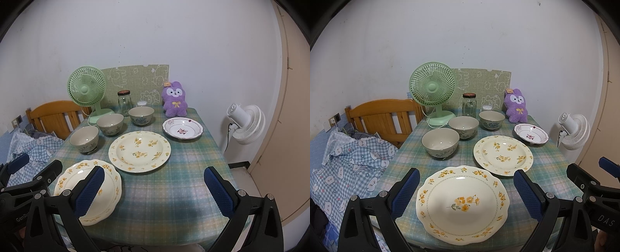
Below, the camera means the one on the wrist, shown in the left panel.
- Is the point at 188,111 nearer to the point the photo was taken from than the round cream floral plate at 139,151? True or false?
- false
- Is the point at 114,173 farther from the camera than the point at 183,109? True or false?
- false
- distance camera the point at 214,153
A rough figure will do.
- In camera coordinates, the point at 214,153 has a depth of 40 centimeters.
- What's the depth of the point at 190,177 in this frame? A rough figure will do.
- Seen from the camera, the point at 190,177 lies at a depth of 32 centimeters.
